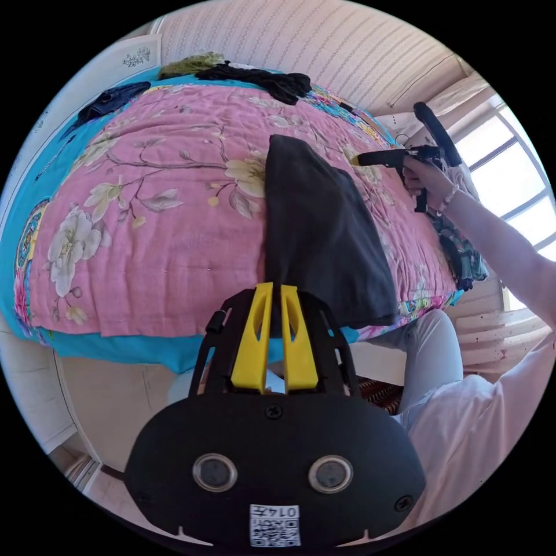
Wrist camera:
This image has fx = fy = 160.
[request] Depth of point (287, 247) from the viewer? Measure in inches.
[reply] I'd estimate 7.2 in.
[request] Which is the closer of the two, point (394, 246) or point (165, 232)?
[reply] It's point (165, 232).
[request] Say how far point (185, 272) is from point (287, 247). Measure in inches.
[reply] Around 4.5 in, point to point.
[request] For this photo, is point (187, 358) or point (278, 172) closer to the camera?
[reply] Point (187, 358) is closer to the camera.
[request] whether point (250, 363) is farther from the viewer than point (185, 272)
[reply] no
